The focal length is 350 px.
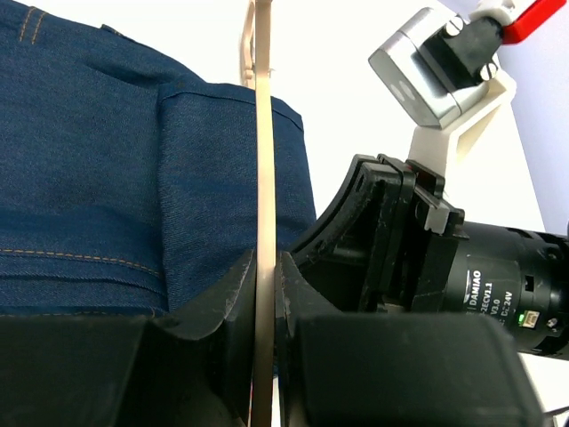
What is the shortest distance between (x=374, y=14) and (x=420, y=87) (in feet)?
1.59

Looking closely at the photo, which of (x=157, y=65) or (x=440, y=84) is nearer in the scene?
(x=440, y=84)

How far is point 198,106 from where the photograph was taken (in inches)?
9.91

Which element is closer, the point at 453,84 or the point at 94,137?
the point at 453,84

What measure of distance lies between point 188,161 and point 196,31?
181 mm

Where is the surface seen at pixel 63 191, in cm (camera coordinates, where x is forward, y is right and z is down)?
(22.3, -14.1, -1.8)

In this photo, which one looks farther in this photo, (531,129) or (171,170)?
(531,129)

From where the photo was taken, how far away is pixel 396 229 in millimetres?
129

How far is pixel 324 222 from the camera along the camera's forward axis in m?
0.17

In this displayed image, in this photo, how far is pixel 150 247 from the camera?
0.23 m

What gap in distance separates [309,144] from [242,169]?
0.499ft

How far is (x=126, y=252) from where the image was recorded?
0.695ft

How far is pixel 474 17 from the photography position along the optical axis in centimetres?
12.6

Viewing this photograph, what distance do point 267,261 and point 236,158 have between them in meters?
0.14

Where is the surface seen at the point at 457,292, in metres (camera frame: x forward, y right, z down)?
(0.136, 0.070, 0.029)

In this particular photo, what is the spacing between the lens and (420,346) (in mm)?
32

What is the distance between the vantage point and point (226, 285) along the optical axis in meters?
0.10
